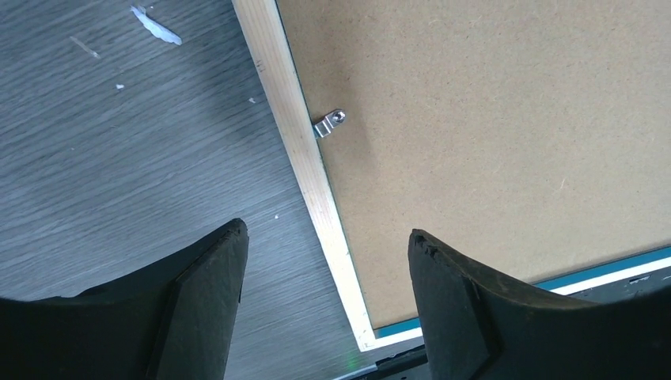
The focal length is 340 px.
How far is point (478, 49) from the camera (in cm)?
16.1
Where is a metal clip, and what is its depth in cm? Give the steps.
Position in the image: (334, 119)
Opposite edges: (316, 134), (343, 111)
Apparent size = sqrt((343 - 316)^2 + (134 - 111)^2) = 35 px
Physical size: about 1.8 cm
Distance from the camera = focal length * physical size / apparent size = 340 * 1.8 / 35 = 17.5 cm
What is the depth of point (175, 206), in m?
0.188
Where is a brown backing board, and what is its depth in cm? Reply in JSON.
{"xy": [497, 150], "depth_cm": 20.1}
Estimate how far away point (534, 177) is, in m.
0.218
